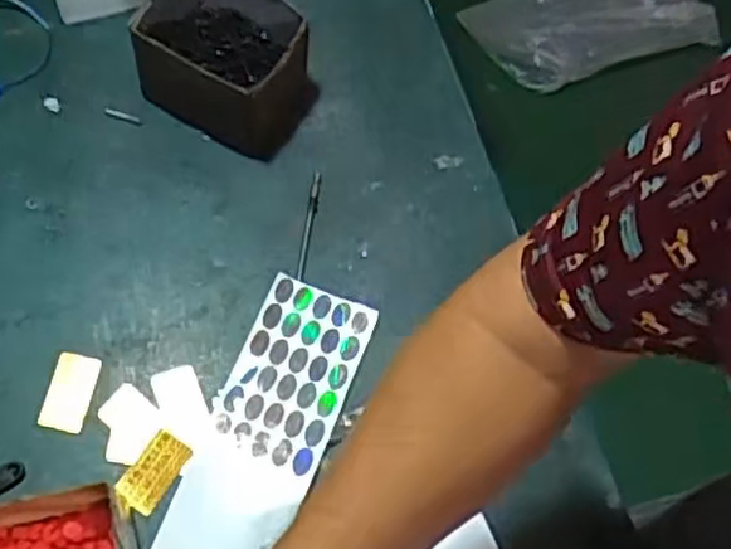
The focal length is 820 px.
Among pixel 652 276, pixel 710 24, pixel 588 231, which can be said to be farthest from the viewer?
pixel 710 24

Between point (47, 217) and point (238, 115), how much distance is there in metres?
0.20

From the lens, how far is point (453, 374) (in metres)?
0.40

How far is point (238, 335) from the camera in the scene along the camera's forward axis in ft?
2.31

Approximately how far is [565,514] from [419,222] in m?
0.28

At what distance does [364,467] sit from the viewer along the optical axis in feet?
1.35

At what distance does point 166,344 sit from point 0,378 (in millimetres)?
141

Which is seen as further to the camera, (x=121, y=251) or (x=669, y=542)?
(x=121, y=251)

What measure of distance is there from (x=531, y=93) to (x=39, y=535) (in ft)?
4.50

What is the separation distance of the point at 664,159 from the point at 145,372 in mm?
487

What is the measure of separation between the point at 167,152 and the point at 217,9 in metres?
0.14

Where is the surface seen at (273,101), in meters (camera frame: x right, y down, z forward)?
(-0.088, -0.161, 0.767)

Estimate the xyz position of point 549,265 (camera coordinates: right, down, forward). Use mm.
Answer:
(80, -4, 379)

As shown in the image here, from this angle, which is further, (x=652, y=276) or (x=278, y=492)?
(x=278, y=492)

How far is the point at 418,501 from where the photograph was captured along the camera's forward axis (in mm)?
415

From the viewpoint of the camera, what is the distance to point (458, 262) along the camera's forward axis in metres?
0.76

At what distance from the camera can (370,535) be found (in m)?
0.41

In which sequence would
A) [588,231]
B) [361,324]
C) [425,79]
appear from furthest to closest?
[425,79]
[361,324]
[588,231]

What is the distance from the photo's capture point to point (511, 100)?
1.69m

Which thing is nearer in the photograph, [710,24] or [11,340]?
[11,340]

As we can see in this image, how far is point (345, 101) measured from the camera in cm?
79.8

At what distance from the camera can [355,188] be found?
0.76 meters

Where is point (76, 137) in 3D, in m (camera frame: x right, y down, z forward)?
(-0.271, -0.128, 0.746)
